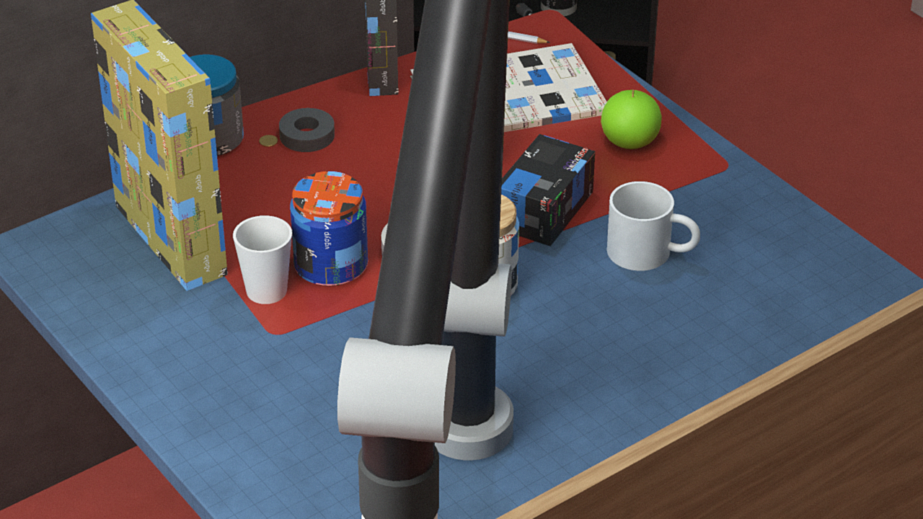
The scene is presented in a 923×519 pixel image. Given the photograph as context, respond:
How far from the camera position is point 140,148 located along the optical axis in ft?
8.043

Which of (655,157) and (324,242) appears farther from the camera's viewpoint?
(655,157)

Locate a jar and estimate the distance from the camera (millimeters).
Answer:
(329, 228), 2435 millimeters

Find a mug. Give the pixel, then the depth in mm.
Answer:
(644, 226), 2479 mm

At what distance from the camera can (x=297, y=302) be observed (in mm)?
2475

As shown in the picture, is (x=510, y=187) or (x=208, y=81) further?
(x=510, y=187)

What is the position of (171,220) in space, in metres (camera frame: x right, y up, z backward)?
(-0.337, 0.046, -2.444)

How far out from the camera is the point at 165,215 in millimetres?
2459

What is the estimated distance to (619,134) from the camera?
105.21 inches

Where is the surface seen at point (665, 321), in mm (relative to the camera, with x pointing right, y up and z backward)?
(239, -72, -2452)

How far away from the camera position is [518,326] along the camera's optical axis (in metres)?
2.443

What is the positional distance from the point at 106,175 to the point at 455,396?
1.033 metres

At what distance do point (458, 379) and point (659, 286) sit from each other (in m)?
0.376

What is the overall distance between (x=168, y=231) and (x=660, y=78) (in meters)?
1.968

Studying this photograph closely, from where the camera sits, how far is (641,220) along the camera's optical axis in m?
2.474

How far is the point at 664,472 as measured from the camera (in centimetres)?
206.4

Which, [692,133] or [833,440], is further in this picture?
[692,133]

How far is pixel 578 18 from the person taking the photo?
13.061 feet

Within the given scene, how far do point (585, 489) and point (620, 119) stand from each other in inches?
30.85
